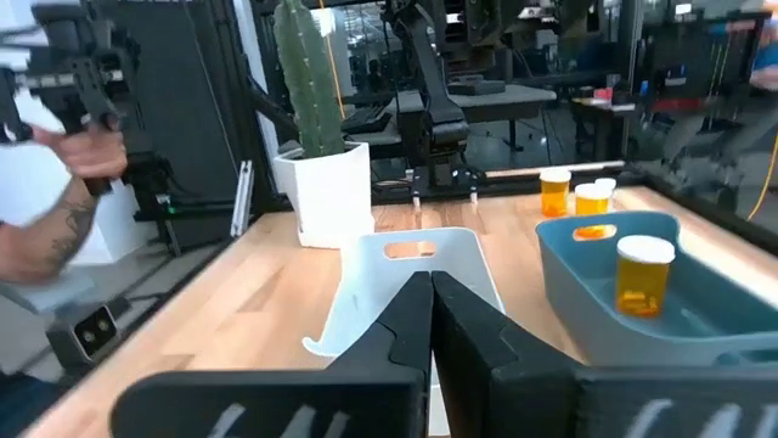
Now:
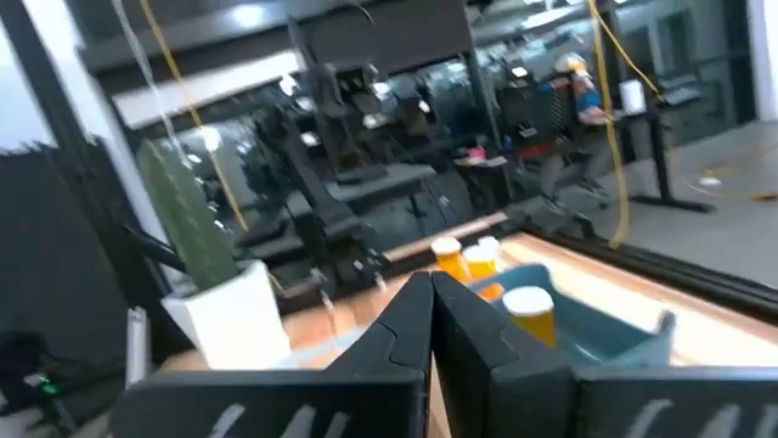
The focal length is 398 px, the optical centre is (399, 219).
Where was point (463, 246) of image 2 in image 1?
[573, 182]
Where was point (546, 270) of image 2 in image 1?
[676, 223]
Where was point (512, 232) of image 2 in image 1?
[629, 183]
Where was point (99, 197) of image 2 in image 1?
[232, 47]
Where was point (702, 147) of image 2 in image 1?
out of view
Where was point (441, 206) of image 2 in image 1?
[540, 145]
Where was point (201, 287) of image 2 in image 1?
[308, 154]
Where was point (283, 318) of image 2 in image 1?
[373, 206]
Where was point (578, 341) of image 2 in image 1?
[687, 306]
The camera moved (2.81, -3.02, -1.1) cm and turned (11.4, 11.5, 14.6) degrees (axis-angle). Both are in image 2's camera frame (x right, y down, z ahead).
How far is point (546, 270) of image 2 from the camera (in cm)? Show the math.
In image 1: (676, 223)
Lens distortion: small
Corrected for the turn = (676, 223) rotated by (-11.4, -11.5, -14.6) degrees = (575, 244)
Disparity in x = 575 - 546 = 29 px
Pixels from centre = 575 - 399 = 176 px
Depth = (focal length * move right - pixels from centre * move ahead) / disparity = (398 * 2.81 - 176 * (-1.1)) / 29 = (1118.38 - (-193.6)) / 29 = 1311.98 / 29 = 45.2 cm
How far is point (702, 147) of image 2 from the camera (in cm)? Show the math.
In image 1: out of view, so can't triangulate
Estimated depth ≈ 422.6 cm
